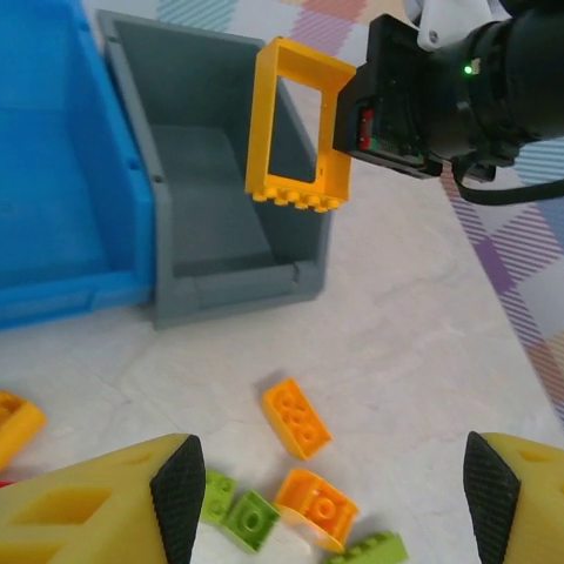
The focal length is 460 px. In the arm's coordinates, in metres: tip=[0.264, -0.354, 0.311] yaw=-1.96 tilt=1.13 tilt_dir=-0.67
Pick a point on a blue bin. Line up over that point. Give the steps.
Blue bin: pixel (32, 153)
Going straight down, the gripper lands at: (115, 555)
Gap right in the picture ≈ -0.144 m
Gap up in the picture ≈ 0.302 m
Picture right, in the arm's axes = (cos(yaw), sin(yaw)) = (cos(-1.96), sin(-1.96)) = (-0.379, -0.925)
Picture up, in the arm's axes = (-sin(yaw), cos(yaw)) = (0.925, -0.379)
Move = gap right * picture right + gap up * picture up = -0.144 * (-0.379, -0.925) + 0.302 * (0.925, -0.379) = (0.334, 0.019) m
New position = tip + move = (0.264, -0.354) + (0.334, 0.019) = (0.598, -0.335) m
Length of the move = sqrt(0.334^2 + 0.019^2) = 0.335 m
Lined up already (within 0.02 m)? 0.335 >= 0.02, so no
